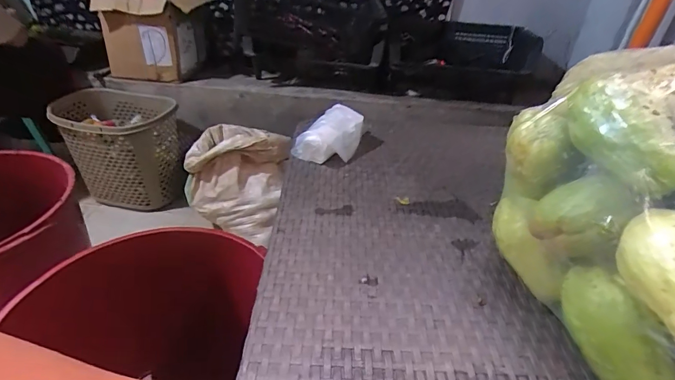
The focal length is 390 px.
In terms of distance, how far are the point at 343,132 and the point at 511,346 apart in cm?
41.5

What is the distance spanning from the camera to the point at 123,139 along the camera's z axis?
4.474 ft

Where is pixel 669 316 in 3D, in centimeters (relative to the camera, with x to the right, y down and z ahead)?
(23.5, 9.0, 27.9)

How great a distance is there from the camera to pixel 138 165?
1435mm

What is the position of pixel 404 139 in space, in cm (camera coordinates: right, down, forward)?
(12.7, -9.6, 75.1)

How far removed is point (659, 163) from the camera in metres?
0.303

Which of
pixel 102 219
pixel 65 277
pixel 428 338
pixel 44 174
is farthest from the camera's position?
pixel 102 219

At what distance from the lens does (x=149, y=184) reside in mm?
1481

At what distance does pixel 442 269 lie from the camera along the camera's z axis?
0.489 meters

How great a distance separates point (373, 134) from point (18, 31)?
125.0 centimetres

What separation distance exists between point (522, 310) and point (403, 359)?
0.156 metres

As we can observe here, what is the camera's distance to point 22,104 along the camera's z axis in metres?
1.417

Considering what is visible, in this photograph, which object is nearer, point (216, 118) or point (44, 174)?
point (44, 174)

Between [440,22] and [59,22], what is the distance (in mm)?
1604

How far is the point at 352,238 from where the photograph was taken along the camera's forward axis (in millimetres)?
526

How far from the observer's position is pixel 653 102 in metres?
0.322

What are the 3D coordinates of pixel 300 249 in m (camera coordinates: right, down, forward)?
(-0.047, 0.077, 0.505)

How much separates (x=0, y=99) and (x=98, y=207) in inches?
19.10

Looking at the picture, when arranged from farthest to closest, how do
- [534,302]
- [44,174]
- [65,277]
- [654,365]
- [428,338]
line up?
[44,174] > [65,277] > [534,302] > [428,338] > [654,365]

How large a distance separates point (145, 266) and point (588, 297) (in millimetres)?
698

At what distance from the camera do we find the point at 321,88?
161.4 centimetres

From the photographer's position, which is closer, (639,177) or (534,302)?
(639,177)

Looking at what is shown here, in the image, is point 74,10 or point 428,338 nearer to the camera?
point 428,338
